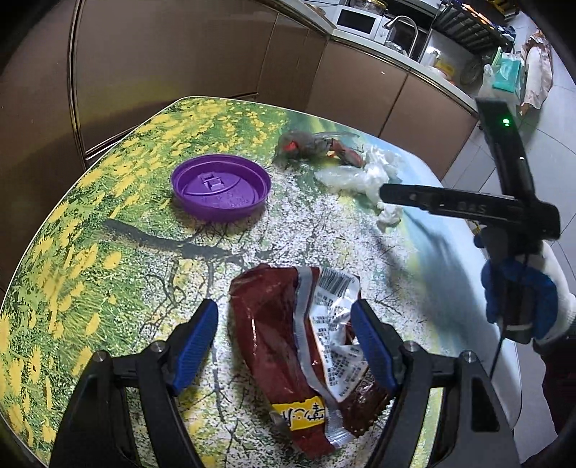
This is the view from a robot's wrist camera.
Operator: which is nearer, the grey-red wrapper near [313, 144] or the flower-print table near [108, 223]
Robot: the flower-print table
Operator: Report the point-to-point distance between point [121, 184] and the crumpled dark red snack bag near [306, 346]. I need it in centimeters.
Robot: 21.8 cm
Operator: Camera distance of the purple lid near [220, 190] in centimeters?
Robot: 18.8 cm
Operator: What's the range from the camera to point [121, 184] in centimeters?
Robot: 17.1 cm
